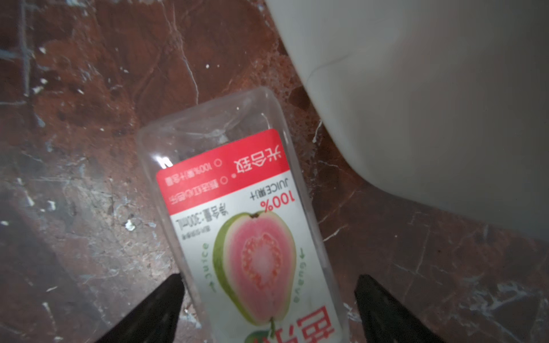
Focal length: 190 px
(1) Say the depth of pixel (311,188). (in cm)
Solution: I'd estimate 12.8 centimeters.
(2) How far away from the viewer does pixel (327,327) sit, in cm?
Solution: Its depth is about 8.2 centimeters.
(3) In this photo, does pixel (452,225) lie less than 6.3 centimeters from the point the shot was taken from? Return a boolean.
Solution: False
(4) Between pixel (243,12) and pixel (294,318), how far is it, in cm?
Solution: It's about 15.5 centimeters.
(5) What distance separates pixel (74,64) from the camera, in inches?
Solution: The depth is 4.2 inches.
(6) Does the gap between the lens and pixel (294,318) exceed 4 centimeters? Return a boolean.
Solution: True
